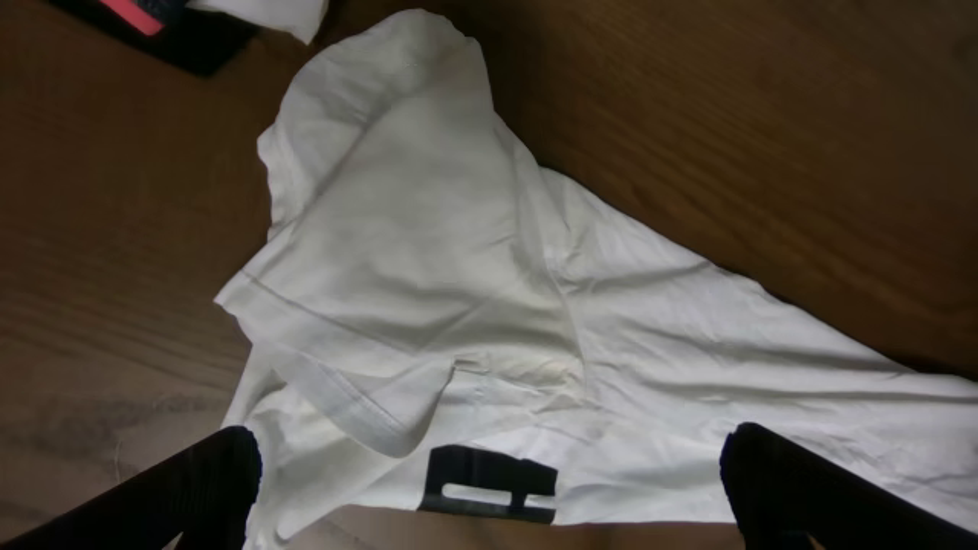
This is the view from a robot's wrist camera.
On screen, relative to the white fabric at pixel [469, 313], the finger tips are lower.
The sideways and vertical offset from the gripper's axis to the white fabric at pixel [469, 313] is 0.5 inches left and 2.8 inches down.
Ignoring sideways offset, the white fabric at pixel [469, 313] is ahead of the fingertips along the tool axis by 6.9 inches.
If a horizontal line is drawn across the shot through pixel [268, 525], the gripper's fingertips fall above it.
